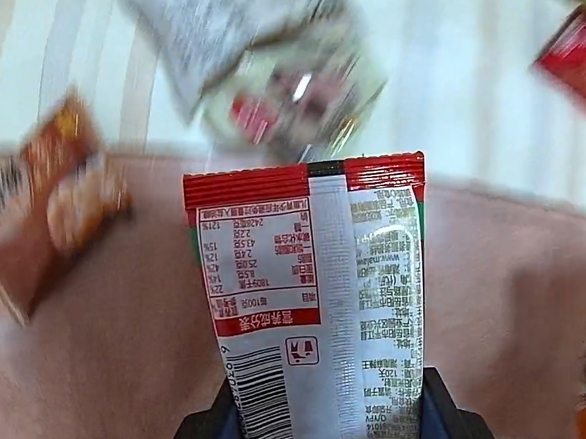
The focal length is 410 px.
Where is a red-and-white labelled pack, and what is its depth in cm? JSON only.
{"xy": [312, 255], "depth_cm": 9.2}
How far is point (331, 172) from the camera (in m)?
0.09
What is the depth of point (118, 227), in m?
0.16
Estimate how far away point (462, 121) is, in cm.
17.8
